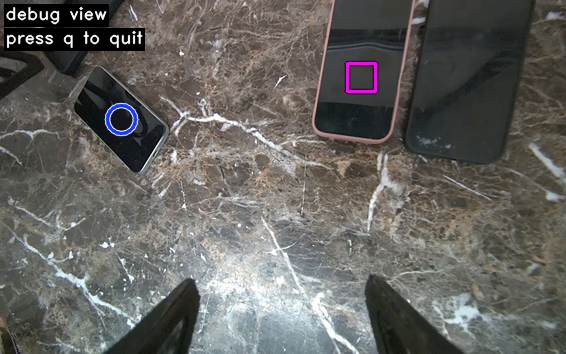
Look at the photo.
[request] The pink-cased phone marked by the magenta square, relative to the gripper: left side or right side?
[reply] right
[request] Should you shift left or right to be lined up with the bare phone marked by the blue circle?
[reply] left
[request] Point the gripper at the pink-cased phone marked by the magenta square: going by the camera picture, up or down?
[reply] up
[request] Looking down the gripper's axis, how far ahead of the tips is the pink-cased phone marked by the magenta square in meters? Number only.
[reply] 0.142
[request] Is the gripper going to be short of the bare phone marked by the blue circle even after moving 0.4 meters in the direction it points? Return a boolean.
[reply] false
